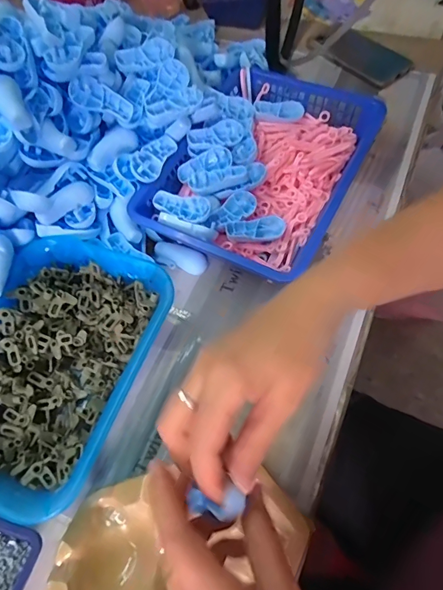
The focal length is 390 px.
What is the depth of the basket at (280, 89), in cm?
48.7
